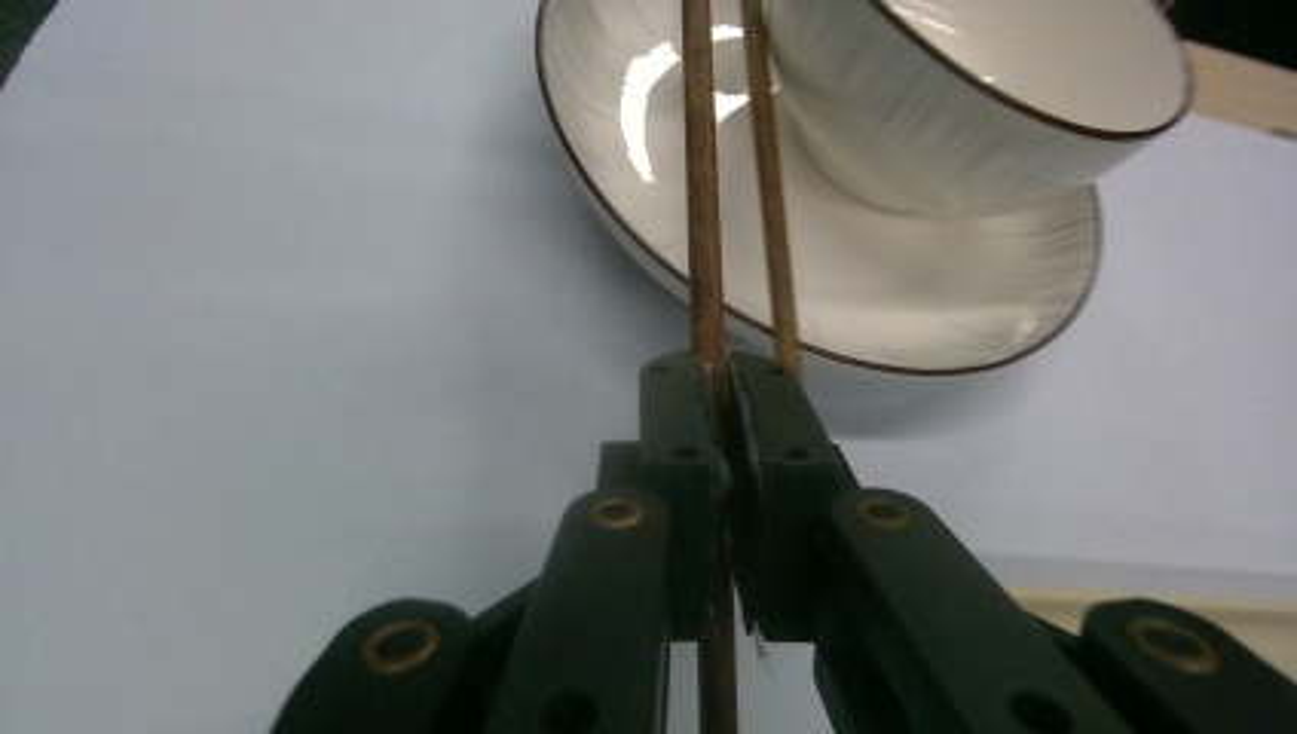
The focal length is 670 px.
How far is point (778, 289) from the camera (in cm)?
15.2
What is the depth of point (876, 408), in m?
0.191
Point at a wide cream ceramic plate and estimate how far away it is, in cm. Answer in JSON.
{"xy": [934, 298], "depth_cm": 20.3}
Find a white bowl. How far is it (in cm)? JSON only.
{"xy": [971, 105], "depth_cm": 14.5}
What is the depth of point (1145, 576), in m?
0.193
